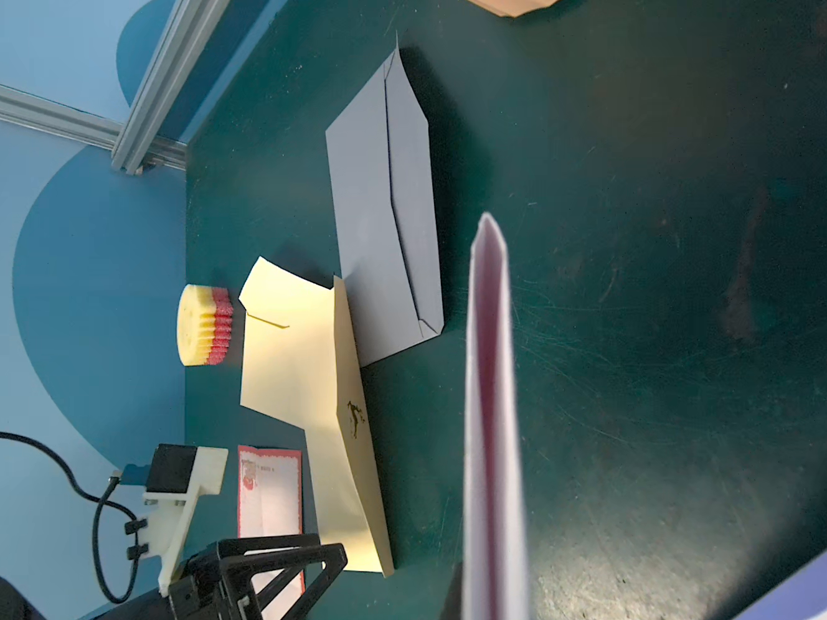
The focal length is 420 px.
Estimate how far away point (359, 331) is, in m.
0.349
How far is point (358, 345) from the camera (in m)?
0.349
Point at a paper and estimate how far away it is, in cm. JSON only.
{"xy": [378, 141], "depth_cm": 33.5}
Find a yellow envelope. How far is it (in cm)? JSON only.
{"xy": [303, 385], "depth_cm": 41.1}
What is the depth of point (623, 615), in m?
0.199
